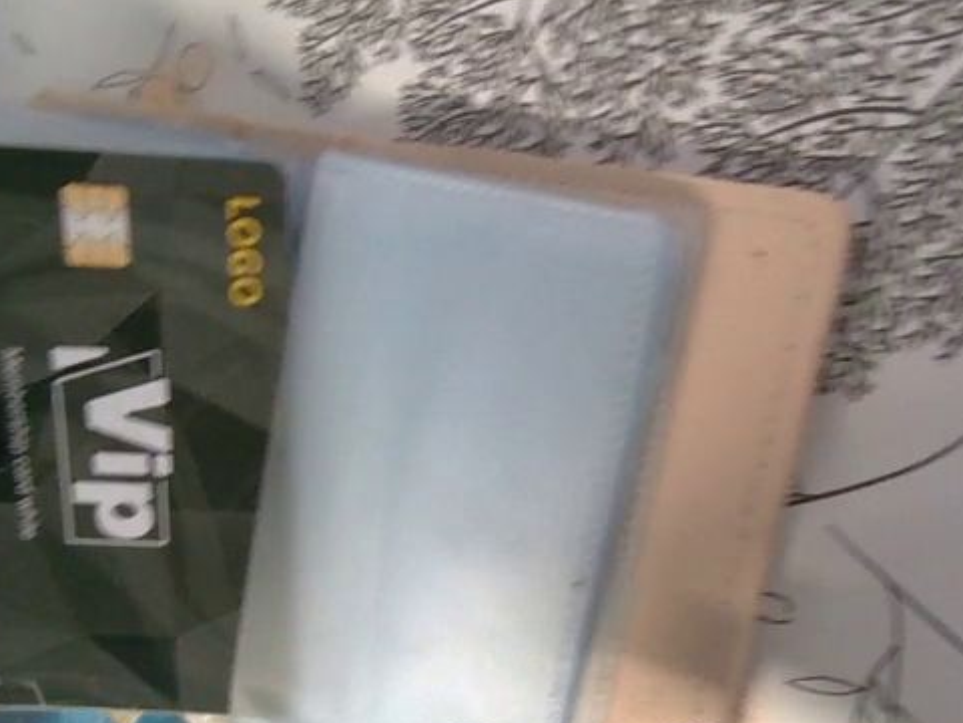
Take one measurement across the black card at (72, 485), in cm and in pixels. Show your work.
Physical size ≈ 8.5 cm
Opposite edges: (60, 703), (92, 154)
Size in the image = √((92 − 60)² + (703 − 154)²) = 550 px
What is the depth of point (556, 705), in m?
0.12
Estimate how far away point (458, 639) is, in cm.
11.8
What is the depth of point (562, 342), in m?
0.11
